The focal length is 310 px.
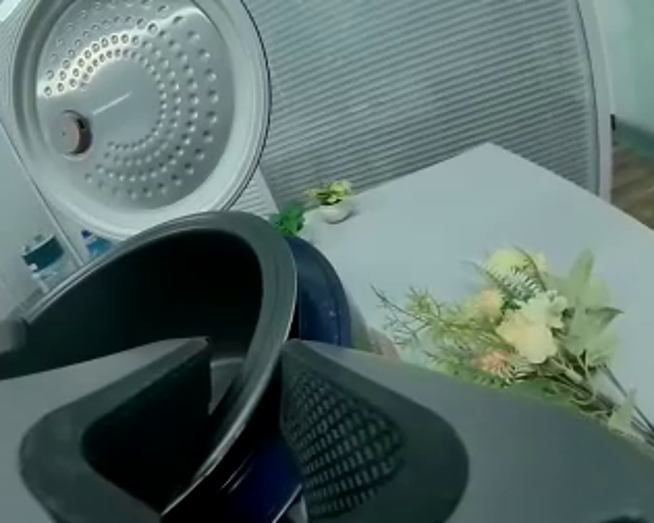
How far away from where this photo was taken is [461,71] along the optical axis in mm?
762

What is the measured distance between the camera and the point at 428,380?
90mm

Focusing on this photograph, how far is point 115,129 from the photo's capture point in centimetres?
21.1

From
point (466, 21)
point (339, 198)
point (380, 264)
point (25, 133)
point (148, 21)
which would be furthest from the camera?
point (466, 21)

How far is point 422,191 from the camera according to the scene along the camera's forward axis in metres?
0.61

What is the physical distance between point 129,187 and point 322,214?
0.42 meters

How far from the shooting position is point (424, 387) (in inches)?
3.41

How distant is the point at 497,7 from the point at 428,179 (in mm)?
546

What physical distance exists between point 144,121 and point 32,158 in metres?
0.14

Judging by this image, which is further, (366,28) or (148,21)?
(366,28)

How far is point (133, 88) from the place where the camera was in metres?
0.19

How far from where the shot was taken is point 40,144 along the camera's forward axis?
0.20 meters

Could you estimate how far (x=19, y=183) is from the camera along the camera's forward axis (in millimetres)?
980

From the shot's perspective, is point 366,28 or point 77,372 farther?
point 366,28

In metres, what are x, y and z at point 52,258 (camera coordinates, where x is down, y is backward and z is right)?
(0.018, -0.390, -0.438)

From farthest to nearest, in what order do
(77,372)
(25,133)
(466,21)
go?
(466,21), (25,133), (77,372)

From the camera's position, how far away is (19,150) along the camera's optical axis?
0.20 metres

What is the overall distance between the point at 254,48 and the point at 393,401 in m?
0.21

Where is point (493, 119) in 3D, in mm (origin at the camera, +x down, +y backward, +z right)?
(-378, -840, 501)

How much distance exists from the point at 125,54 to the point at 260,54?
0.393 feet

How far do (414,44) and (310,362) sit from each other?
891 mm

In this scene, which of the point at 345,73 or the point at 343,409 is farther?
the point at 345,73

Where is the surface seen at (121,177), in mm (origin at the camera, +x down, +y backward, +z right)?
(-71, -235, -185)
